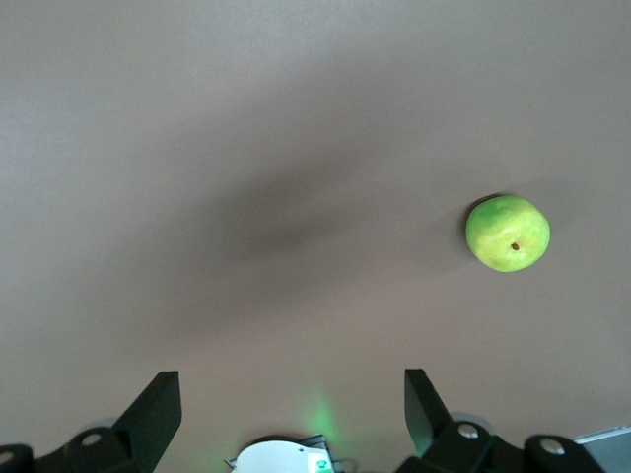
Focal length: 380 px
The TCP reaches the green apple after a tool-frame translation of 20.9 centimetres to the right, 4.2 centimetres up and 23.5 centimetres forward.
